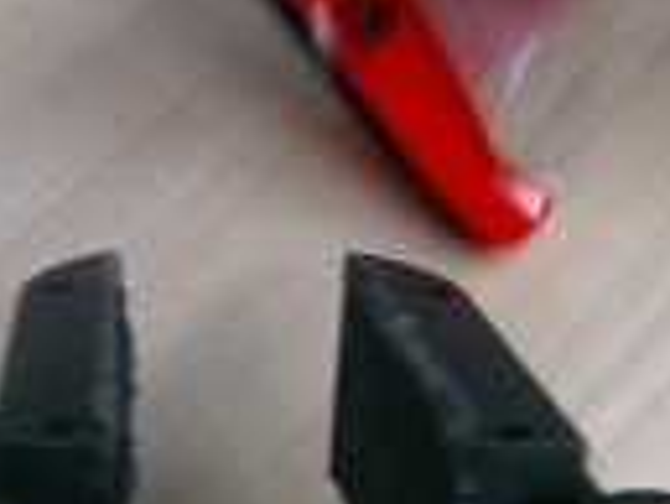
Input: Along the viewing direction, how far away is the point at (85, 298)? Give it in centimeters.
Output: 9.1cm
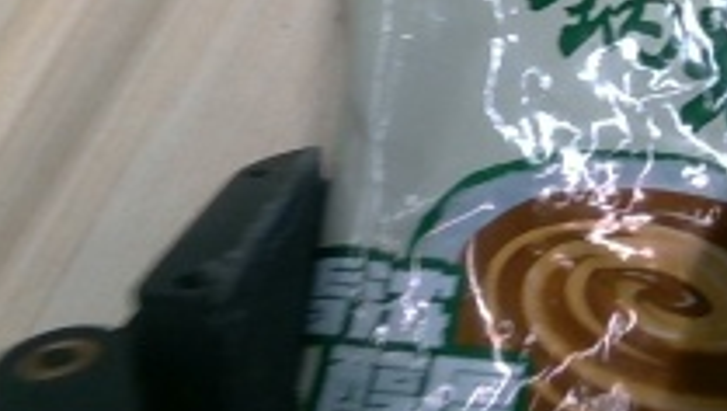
Input: Along the viewing direction, how far away is the point at (346, 388)? Give it in centimeters.
Output: 8.4cm
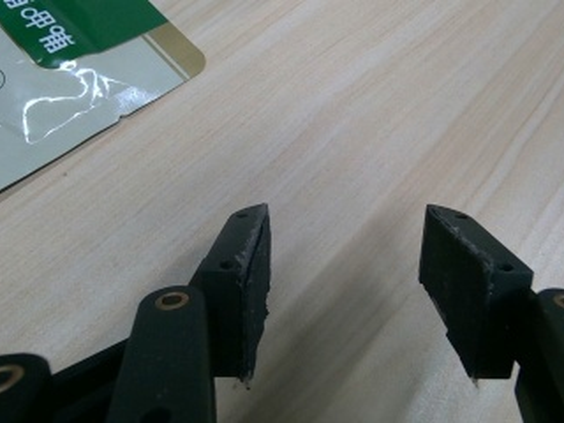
Input: Along the viewing direction, how far away is the point at (154, 126)? Give it in centimeters.
Output: 14.1cm
